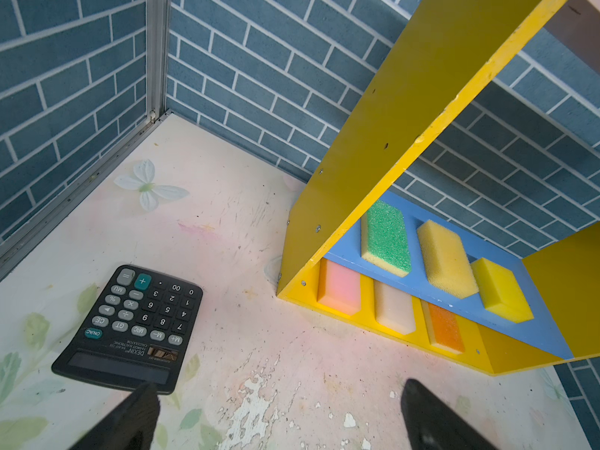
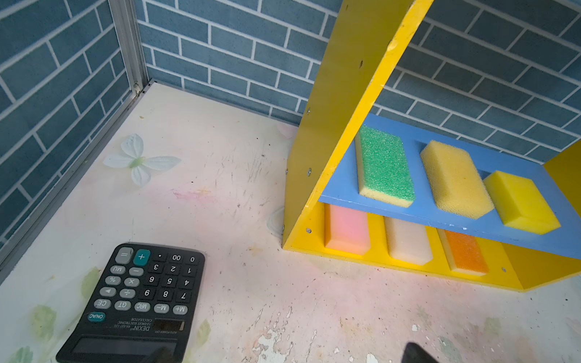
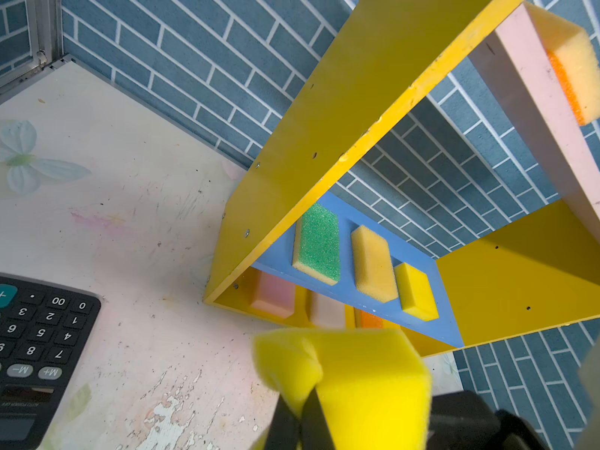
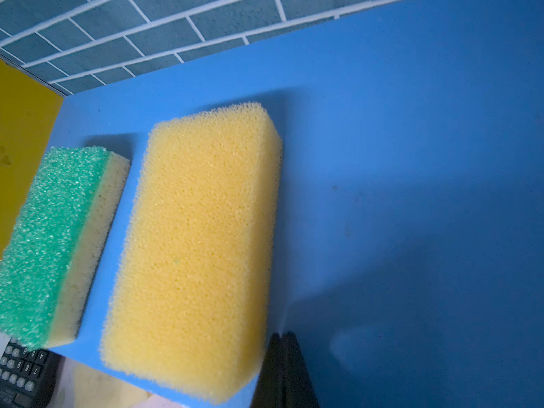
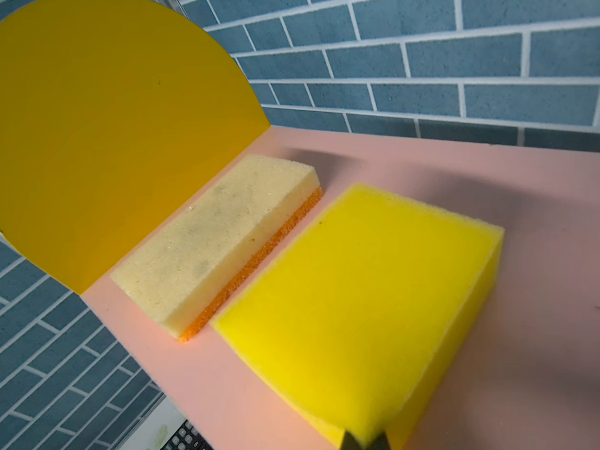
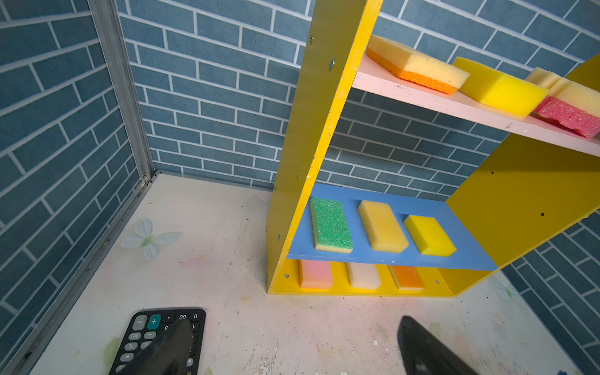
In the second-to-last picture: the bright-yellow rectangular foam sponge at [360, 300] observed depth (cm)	10.4
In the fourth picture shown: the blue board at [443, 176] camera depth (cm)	9.1
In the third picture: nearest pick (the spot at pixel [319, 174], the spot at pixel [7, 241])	spot at pixel [319, 174]
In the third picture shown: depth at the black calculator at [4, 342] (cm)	22.4
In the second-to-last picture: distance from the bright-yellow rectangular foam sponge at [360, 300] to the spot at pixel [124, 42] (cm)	23.7
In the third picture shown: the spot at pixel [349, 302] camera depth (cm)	36.9
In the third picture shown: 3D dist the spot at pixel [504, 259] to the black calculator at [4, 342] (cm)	75.5
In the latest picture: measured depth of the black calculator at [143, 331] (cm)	34.9
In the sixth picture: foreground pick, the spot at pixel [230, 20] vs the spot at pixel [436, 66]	spot at pixel [436, 66]
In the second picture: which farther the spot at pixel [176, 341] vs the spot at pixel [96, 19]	spot at pixel [96, 19]
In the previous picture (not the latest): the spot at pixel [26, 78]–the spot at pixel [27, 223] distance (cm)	7.8
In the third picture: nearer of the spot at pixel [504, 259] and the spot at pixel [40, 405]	spot at pixel [40, 405]
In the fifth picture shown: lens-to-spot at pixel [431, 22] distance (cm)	30.8
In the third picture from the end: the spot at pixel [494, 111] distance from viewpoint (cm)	9.1
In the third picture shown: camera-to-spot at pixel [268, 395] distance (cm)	36.6
